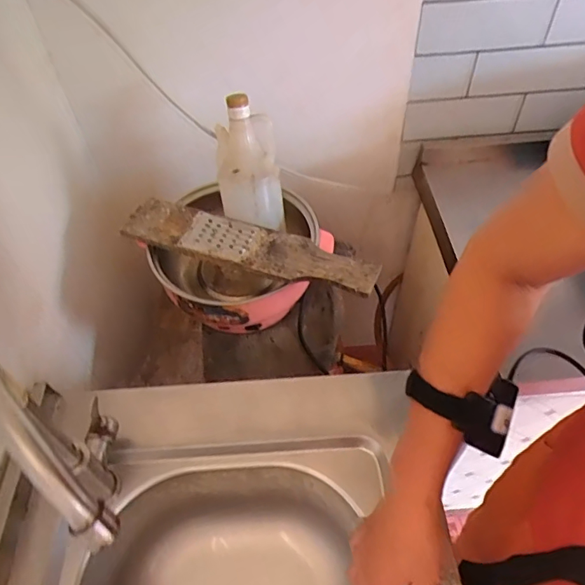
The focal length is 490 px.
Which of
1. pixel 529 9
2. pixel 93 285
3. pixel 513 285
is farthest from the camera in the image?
pixel 93 285

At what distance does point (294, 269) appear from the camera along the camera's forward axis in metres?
0.628

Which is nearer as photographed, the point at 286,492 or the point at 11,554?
the point at 11,554

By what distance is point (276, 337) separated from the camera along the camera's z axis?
743 mm

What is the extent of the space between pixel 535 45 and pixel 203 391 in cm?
72.0

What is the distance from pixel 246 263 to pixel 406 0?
46.4 cm

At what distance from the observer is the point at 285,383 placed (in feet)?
1.960

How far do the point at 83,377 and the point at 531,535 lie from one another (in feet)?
1.868

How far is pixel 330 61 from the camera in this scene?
77.9cm

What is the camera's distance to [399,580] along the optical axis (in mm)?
428

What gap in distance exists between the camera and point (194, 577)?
618 mm

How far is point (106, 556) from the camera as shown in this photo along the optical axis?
58.2cm

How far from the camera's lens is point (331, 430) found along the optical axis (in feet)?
1.879

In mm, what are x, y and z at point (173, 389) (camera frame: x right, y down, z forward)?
(-145, 118, 593)

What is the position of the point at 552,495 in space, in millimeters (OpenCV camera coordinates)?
(205, 160, 384)

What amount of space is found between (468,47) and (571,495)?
65.6cm

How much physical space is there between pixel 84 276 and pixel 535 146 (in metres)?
0.980

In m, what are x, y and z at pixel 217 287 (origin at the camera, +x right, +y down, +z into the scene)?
(-0.111, -0.007, 0.721)

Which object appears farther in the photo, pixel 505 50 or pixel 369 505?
pixel 505 50

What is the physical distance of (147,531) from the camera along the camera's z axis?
60.6 cm

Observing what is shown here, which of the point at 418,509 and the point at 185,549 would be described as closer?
the point at 418,509

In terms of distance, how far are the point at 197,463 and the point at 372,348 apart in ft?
2.819

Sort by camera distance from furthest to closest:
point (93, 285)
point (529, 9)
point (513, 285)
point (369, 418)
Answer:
point (93, 285), point (529, 9), point (369, 418), point (513, 285)
